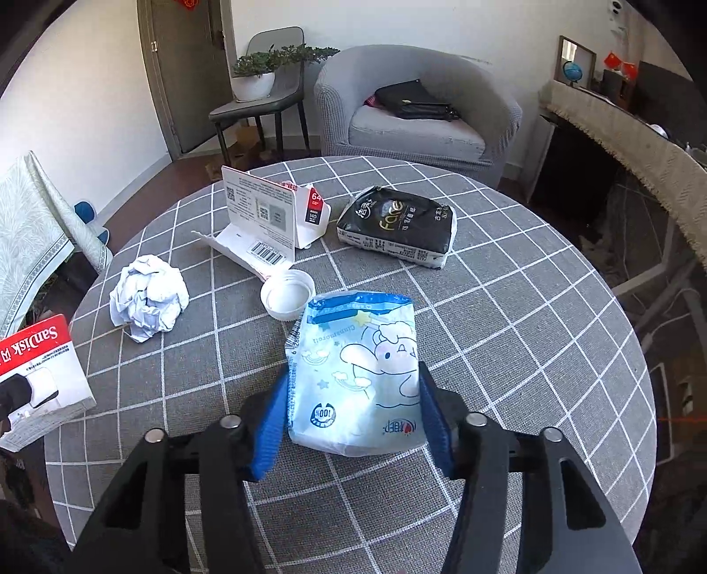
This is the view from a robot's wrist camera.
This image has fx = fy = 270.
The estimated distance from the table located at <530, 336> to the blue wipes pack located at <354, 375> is 110mm.
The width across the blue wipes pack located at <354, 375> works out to 55mm.
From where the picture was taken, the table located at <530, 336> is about 136mm away.
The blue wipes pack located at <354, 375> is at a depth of 110mm.
